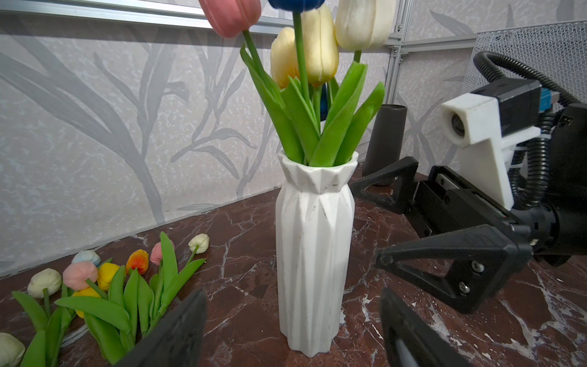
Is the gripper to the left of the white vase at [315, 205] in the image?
Yes.
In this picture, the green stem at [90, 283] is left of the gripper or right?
Left.
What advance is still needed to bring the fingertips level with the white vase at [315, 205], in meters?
Around 0.089 m.
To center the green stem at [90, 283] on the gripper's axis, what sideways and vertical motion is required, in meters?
0.289 m to the left and 0.166 m down.
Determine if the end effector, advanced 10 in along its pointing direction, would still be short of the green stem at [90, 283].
No.
